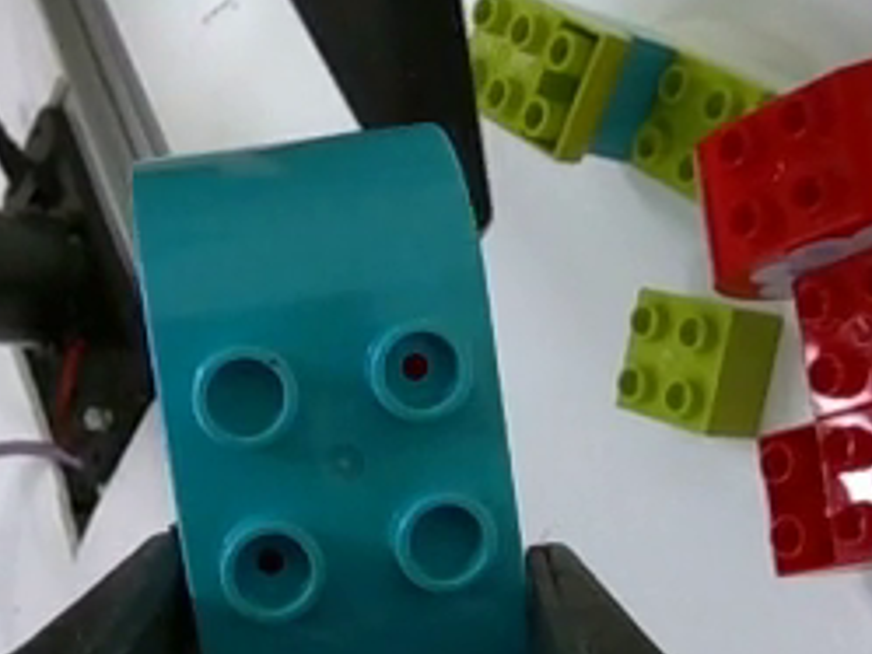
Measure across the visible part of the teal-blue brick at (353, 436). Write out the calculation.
Actual span ~ 3.1 cm
Endpoints: (174, 462), (503, 415)
Span in pixels = sqrt((503 - 174)**2 + (462 - 415)**2) = 332 px
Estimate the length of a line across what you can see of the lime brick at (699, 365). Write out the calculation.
Actual span ~ 3.5 cm
Endpoints: (628, 351), (768, 380)
Span in pixels = sqrt((768 - 628)**2 + (380 - 351)**2) = 143 px
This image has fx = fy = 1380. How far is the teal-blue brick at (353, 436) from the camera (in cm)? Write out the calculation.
Distance from the camera = focal length * actual span / span in pixels = 1380 * 3.1 / 332 = 12.9 cm
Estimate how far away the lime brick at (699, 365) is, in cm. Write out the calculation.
Distance from the camera = focal length * actual span / span in pixels = 1380 * 3.5 / 143 = 33.8 cm
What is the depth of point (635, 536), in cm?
36.9
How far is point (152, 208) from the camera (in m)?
0.130
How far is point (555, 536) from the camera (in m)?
0.393
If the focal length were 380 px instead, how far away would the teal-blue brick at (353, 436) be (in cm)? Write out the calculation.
Distance from the camera = focal length * actual span / span in pixels = 380 * 3.1 / 332 = 3.5 cm
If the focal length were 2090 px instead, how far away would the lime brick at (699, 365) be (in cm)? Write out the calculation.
Distance from the camera = focal length * actual span / span in pixels = 2090 * 3.5 / 143 = 51.2 cm
